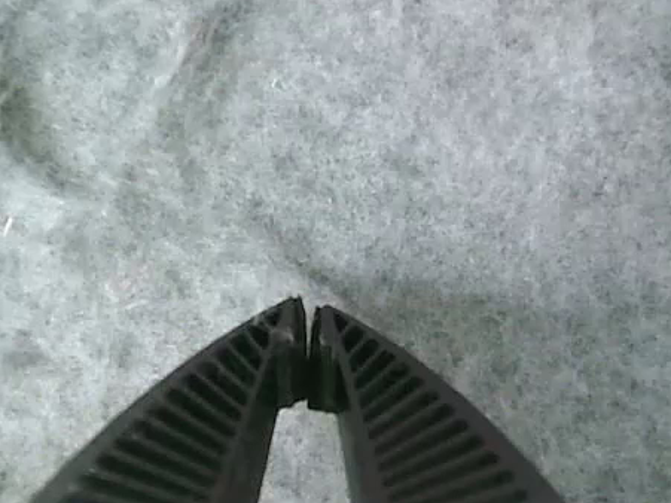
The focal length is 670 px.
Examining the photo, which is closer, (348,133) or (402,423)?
(402,423)

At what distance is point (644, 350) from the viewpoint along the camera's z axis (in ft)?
0.468

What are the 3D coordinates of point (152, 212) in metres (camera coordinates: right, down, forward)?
(-0.040, -0.009, 0.146)

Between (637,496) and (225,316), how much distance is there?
92 mm

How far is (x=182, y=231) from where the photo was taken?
0.146 m

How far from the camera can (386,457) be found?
0.304 ft

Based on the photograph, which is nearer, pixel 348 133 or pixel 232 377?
pixel 232 377

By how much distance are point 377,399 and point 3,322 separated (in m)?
0.088

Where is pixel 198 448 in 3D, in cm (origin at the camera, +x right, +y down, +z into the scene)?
(-1.8, 2.7, 9.4)

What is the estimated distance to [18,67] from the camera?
0.484 ft

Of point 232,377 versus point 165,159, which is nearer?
point 232,377

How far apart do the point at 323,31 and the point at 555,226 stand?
6.6 cm

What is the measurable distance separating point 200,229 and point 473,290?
0.196 feet

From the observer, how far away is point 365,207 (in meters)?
0.145

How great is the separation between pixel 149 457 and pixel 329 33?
0.312 feet

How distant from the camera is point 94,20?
0.148m

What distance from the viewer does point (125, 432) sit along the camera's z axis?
0.095m

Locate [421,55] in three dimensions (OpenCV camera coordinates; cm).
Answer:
(1.9, -4.3, 14.5)

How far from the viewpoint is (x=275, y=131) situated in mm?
146

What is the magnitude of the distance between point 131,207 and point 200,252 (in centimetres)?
1.8

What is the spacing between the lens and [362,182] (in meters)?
0.145
